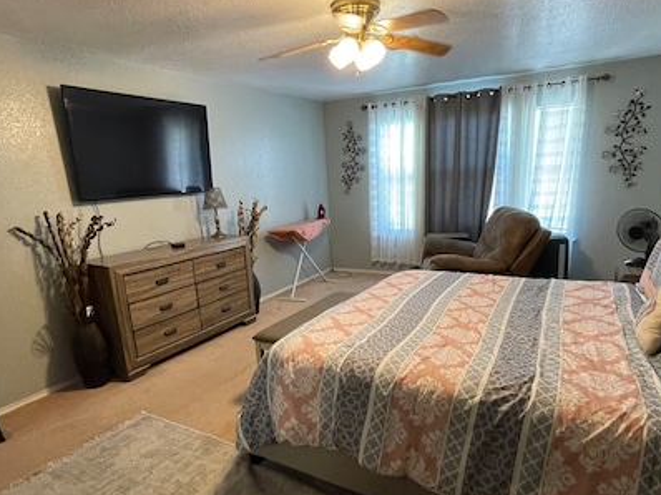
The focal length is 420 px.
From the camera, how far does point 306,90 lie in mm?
4751

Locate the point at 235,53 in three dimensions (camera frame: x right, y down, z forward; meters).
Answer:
(-0.68, -1.34, 3.23)

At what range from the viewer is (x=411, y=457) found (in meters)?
1.41

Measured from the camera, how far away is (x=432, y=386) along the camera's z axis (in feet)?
4.63

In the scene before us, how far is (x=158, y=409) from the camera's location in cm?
249

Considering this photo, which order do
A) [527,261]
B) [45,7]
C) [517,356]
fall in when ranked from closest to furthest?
[517,356], [45,7], [527,261]

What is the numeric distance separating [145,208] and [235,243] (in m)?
0.75

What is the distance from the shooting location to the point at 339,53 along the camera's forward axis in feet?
7.49

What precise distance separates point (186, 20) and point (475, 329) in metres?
2.25

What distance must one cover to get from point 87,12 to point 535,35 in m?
2.74

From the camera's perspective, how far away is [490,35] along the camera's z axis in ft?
9.89

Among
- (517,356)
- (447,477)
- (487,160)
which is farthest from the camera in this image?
(487,160)

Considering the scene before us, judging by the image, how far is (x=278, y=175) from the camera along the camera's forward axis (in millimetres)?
4873

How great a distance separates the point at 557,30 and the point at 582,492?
2.89 m

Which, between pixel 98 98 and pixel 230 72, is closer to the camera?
pixel 98 98

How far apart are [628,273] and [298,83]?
3.34 meters

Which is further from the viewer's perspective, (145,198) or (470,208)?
(470,208)

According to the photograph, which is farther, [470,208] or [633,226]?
[470,208]

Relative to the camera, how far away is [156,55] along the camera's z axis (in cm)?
322

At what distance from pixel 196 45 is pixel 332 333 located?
7.34 feet

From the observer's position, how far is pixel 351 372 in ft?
5.08

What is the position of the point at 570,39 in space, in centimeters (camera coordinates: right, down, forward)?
(171, -144, 317)

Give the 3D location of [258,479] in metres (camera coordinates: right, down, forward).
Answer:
(-0.33, 1.08, 1.84)
